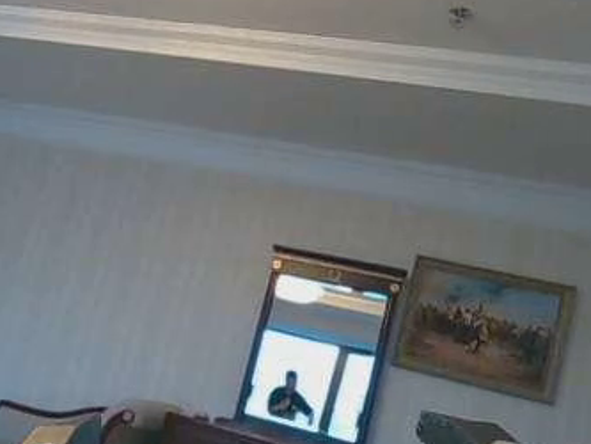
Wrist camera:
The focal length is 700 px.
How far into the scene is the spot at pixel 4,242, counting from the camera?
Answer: about 424.3 centimeters
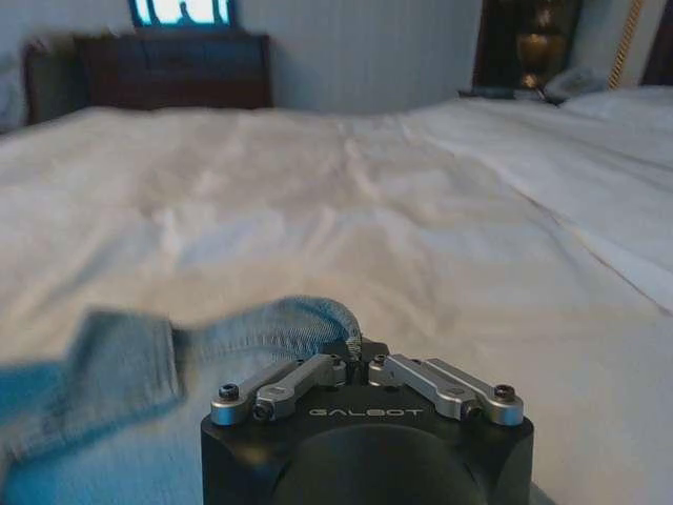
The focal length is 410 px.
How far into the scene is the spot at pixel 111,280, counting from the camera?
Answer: about 44.8 centimeters
